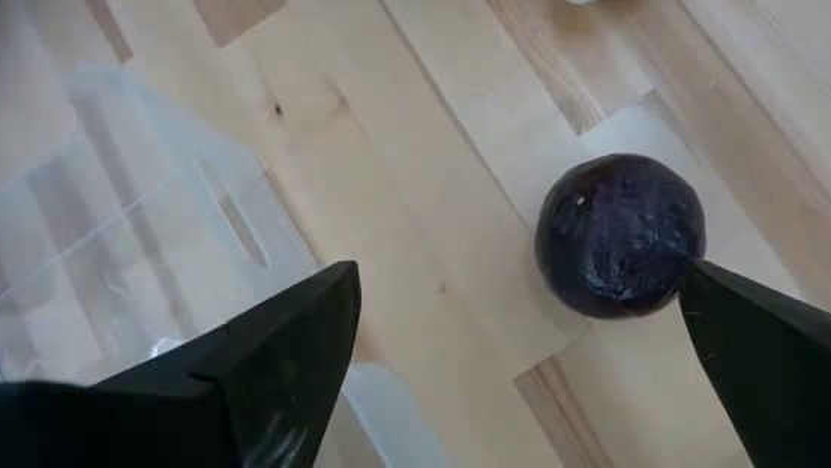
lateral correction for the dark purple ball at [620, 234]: right
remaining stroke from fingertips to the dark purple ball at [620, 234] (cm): 6.4
